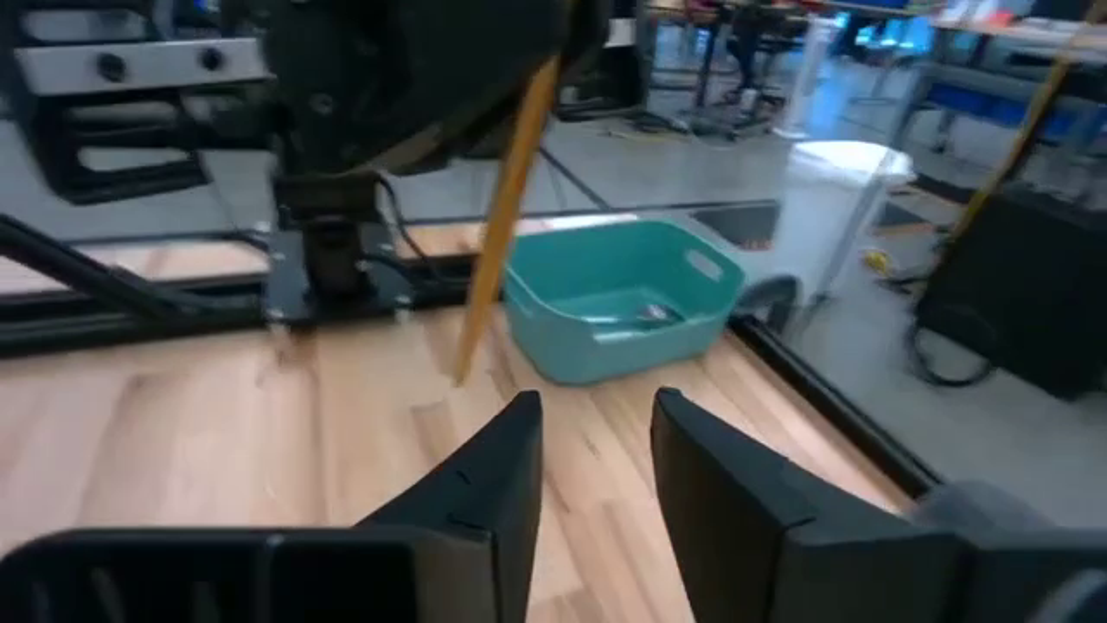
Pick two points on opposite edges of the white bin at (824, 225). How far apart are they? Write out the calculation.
True size ≈ 60.8 cm
Opposite edges: (827, 294), (855, 142)
Apparent size = √((855 − 827)² + (294 − 142)²) = 155 px
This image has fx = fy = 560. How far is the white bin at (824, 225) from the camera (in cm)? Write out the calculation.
Depth = focal length × true size ÷ apparent size = 560 × 60.8 ÷ 155 = 219.7 cm
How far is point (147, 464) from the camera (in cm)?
36.3
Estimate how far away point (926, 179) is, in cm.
376.8
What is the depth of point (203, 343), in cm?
46.9
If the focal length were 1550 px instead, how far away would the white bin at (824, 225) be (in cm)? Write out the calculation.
Depth = focal length × true size ÷ apparent size = 1550 × 60.8 ÷ 155 = 608.0 cm
